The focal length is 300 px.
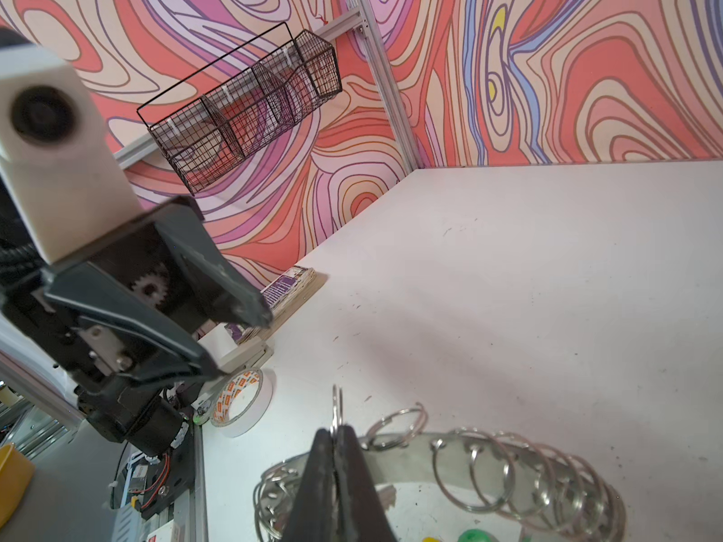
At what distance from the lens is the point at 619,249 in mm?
377

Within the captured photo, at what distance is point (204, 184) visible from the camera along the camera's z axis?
612mm

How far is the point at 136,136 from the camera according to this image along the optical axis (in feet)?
1.811

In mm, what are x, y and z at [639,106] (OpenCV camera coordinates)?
(394, -219, 475)

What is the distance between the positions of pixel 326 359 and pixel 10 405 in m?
1.035

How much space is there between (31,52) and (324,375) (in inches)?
15.10

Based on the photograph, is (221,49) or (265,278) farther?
(265,278)

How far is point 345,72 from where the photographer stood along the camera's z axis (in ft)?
2.436

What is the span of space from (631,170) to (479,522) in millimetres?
491

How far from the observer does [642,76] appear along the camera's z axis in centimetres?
45.4

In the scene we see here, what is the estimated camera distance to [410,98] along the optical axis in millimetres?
784

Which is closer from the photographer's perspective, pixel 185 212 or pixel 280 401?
pixel 185 212

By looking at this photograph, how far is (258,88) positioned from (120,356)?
0.622 metres

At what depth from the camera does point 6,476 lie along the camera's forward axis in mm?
460

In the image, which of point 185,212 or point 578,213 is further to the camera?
point 578,213

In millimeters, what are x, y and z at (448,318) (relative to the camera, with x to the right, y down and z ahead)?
(108, 57, 401)

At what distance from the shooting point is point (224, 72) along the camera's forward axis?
60.3 centimetres
